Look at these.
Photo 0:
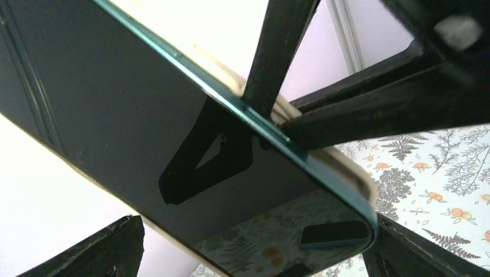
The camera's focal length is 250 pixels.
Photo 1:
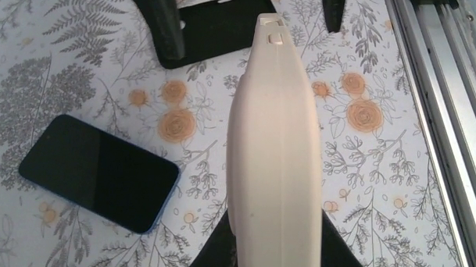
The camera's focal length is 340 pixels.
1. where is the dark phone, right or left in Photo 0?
Right
